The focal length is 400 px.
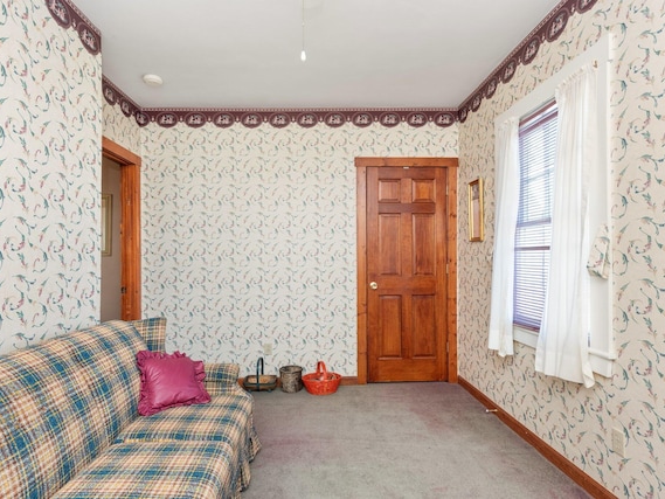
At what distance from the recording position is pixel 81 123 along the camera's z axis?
88.9 inches

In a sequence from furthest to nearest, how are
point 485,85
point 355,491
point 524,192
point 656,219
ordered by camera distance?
point 485,85, point 524,192, point 355,491, point 656,219

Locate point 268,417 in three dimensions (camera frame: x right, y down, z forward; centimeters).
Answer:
(-50, 130, 303)

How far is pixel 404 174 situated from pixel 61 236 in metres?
2.93

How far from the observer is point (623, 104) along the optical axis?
6.18 feet

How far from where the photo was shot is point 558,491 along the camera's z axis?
213 centimetres

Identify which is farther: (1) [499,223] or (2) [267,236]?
(2) [267,236]

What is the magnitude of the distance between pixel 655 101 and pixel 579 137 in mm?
368

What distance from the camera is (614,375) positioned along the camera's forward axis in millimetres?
1934

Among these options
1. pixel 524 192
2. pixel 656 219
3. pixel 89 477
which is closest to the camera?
pixel 89 477

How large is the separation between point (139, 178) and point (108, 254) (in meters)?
1.35

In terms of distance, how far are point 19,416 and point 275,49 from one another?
2.48 meters

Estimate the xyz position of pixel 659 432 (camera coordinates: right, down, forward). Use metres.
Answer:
(1.37, 0.77, 1.70)

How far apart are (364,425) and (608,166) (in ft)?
7.32

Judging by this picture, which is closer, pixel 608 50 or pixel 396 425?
pixel 608 50

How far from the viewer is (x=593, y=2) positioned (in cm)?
208

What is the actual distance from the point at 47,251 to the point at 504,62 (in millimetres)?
3235

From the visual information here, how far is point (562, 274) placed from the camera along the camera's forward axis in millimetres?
2134

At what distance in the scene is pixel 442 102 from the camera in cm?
379

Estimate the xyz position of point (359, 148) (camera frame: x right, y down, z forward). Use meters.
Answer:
(0.26, -0.99, 3.91)

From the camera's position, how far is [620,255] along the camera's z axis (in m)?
1.91

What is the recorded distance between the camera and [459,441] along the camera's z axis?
269cm

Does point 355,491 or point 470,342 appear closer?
point 355,491
